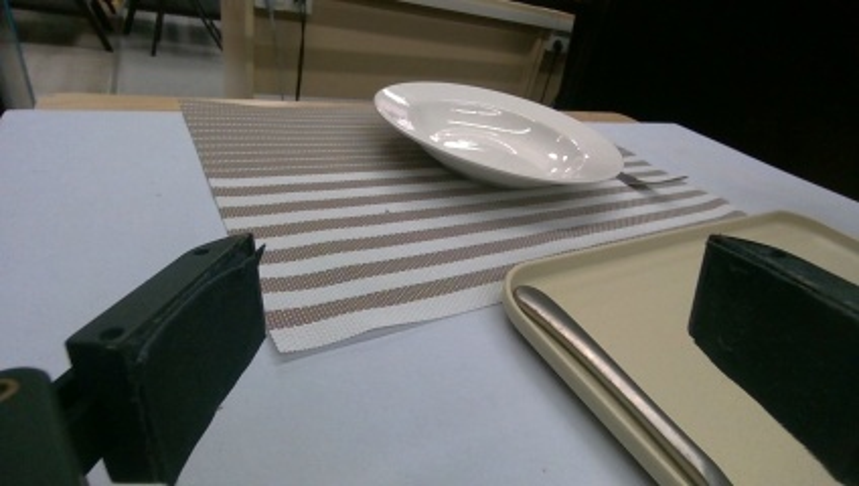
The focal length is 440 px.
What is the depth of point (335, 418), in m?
0.156
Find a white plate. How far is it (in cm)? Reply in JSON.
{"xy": [503, 138], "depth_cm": 42.6}
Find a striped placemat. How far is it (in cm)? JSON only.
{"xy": [396, 237], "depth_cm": 25.9}
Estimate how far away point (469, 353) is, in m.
0.194
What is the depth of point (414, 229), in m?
0.270
